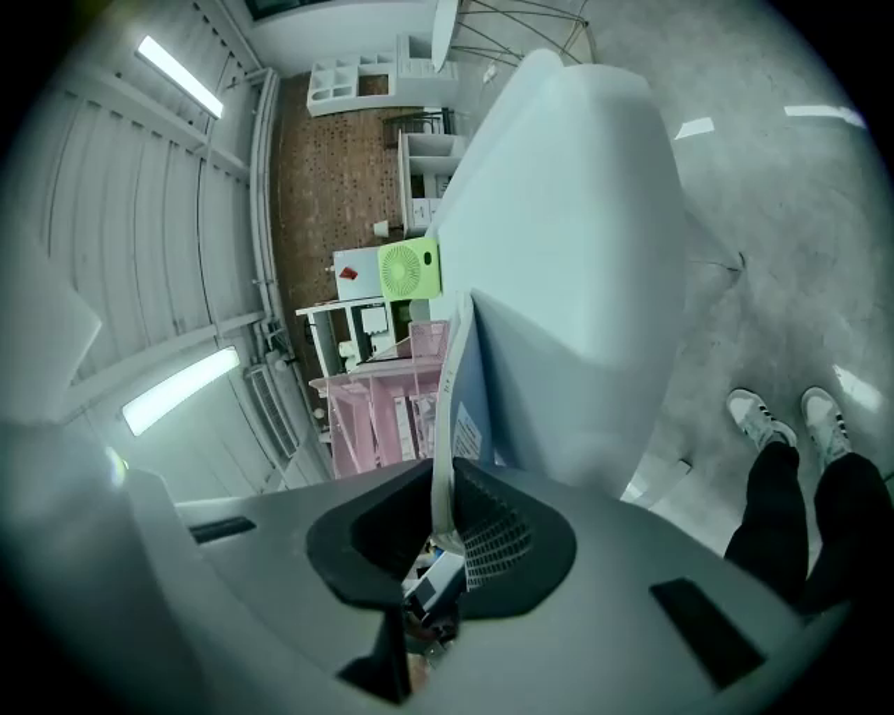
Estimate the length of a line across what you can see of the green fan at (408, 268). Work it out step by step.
Physical size ≈ 13.4 cm
Opposite edges: (406, 239), (412, 299)
Size in pixels = √((412 − 406)² + (299 − 239)²) = 60 px
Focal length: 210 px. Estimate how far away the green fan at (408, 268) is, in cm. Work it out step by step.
Distance = focal length × physical size / size in pixels = 210 × 13.4 / 60 = 46.9 cm
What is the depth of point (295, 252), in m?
2.235
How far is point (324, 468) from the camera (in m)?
3.560
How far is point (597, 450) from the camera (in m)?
0.094
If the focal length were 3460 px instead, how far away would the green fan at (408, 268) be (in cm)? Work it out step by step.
Distance = focal length × physical size / size in pixels = 3460 × 13.4 / 60 = 772.7 cm
